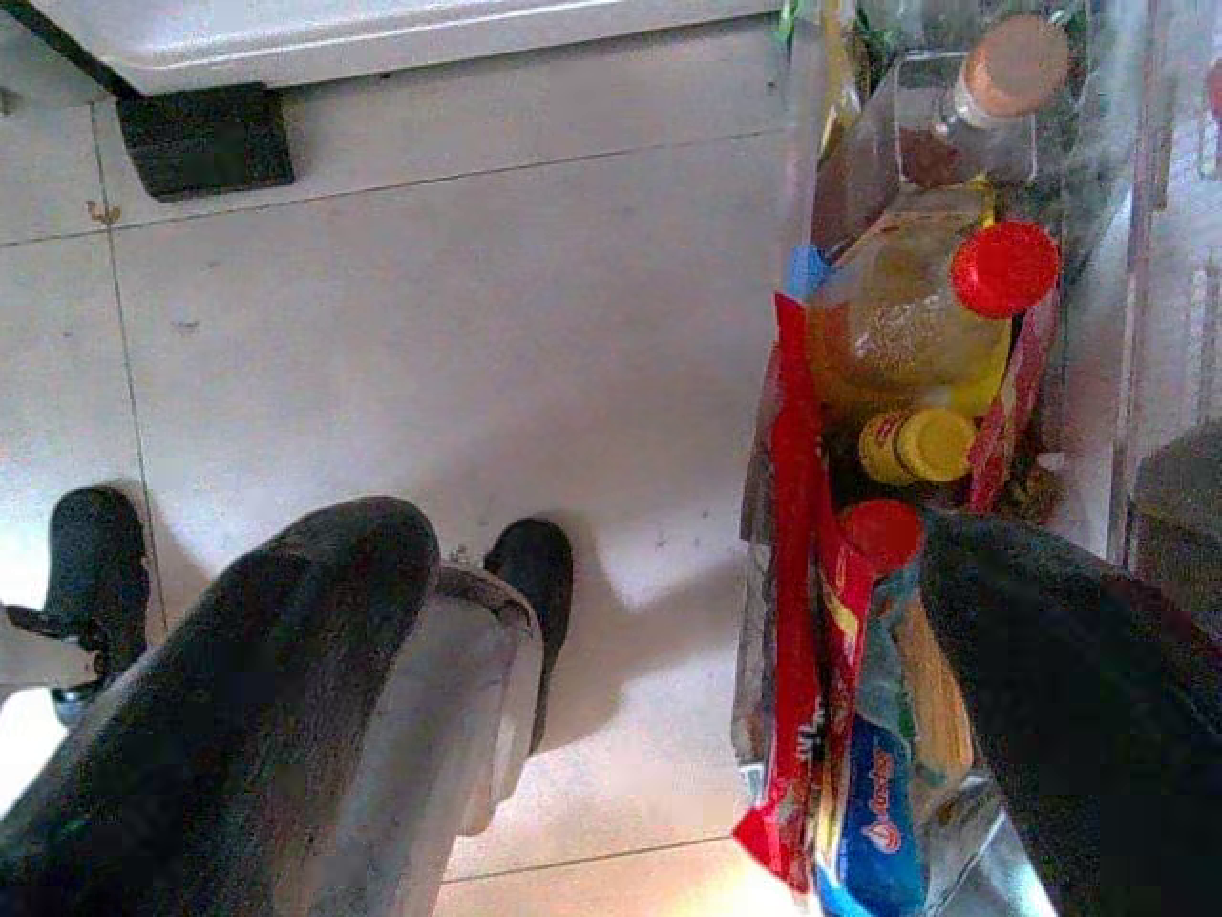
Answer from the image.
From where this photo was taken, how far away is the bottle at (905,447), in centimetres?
27.6 centimetres.
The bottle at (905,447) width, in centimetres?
2.6 centimetres.
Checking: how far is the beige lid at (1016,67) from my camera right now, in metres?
0.228 metres.
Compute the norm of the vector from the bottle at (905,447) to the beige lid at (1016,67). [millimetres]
123 millimetres.
